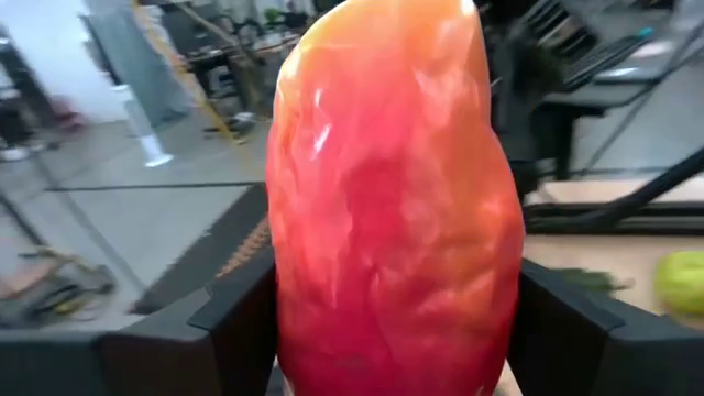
The spot at (x=81, y=139) is at a depth of 5.20 meters.
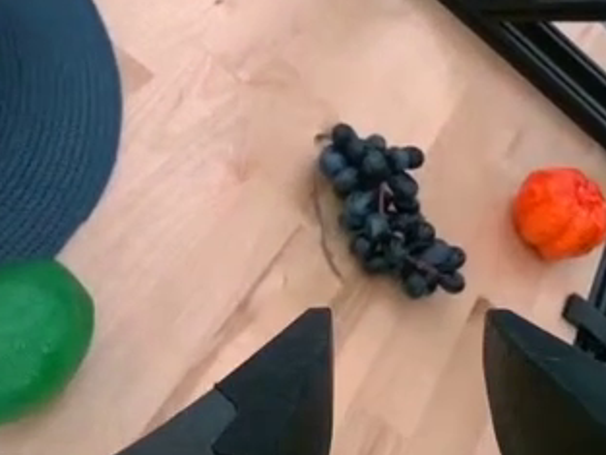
The spot at (x=291, y=6) is at a depth of 0.52 meters.
